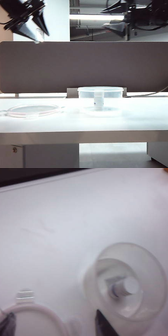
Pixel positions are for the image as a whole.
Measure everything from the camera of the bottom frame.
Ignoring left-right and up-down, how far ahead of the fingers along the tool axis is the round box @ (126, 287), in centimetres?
18.2 centimetres.
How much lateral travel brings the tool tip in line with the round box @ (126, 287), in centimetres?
About 10.8 centimetres right.
